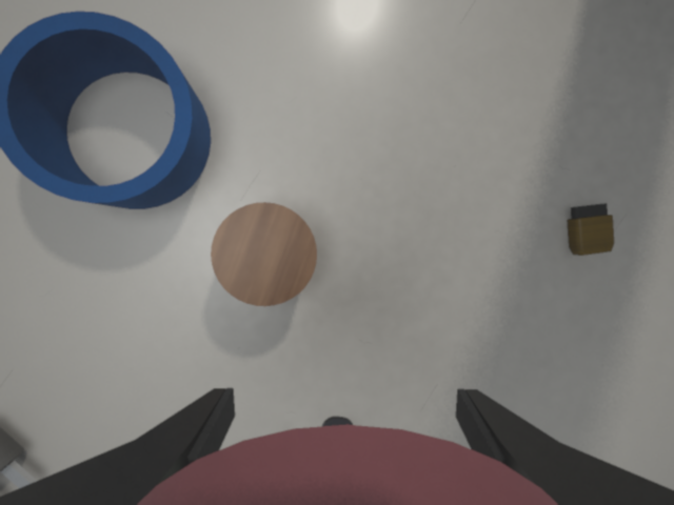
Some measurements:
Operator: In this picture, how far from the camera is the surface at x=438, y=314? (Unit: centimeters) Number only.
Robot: 26.0
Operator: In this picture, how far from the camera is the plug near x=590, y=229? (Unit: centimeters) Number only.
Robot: 25.9
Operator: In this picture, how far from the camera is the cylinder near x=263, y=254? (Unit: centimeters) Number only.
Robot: 19.0
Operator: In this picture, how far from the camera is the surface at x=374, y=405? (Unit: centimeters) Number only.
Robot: 25.6
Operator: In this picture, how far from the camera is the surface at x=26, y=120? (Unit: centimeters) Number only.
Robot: 18.5
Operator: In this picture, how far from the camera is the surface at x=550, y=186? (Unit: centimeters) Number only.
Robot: 26.7
